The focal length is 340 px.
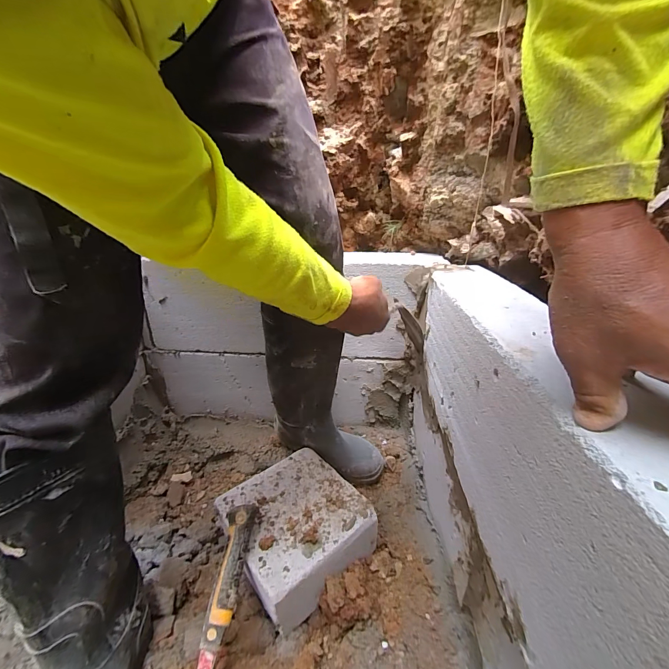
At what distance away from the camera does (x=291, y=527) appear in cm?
51.2

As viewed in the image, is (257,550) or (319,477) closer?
(257,550)

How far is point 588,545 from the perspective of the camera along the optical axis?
18.6 centimetres

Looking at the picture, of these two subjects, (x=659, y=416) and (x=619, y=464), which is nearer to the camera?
(x=619, y=464)

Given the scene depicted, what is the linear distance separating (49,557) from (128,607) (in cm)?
15.5

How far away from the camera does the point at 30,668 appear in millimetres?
439

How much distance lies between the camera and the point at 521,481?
10.23 inches

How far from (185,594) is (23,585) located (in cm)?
28.0

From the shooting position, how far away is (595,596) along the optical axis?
0.181 m

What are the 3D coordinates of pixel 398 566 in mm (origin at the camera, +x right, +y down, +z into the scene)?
(100, 359, 523)

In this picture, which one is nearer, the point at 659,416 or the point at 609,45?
the point at 609,45

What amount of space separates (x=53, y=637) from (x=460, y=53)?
88.6 centimetres

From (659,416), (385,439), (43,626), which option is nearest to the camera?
(659,416)

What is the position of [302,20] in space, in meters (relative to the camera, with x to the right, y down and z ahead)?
(-0.054, -0.528, 0.566)

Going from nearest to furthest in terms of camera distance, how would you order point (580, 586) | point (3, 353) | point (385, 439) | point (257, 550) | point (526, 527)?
point (580, 586), point (526, 527), point (3, 353), point (257, 550), point (385, 439)

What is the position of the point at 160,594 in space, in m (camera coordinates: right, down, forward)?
(-0.256, 0.382, 0.496)

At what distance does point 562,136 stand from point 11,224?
38.8 cm

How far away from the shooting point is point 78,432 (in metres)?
0.308

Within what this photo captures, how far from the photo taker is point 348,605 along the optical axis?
47.1cm

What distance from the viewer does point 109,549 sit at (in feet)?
1.255

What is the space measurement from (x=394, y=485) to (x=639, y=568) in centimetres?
53.3

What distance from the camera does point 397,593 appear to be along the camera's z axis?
493 millimetres

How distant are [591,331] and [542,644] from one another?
22.0 centimetres
